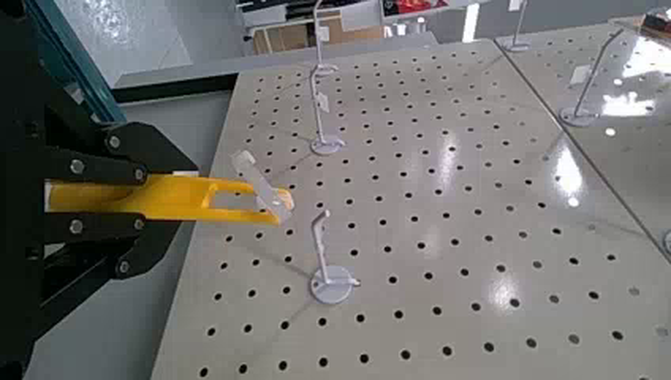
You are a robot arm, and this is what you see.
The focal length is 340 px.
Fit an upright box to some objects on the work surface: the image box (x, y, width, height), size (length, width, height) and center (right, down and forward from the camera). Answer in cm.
1. white metal hook stand: [309, 209, 52, 95], [3.2, 3.1, 9.4], [-0.8, 4.7, 24.3] cm

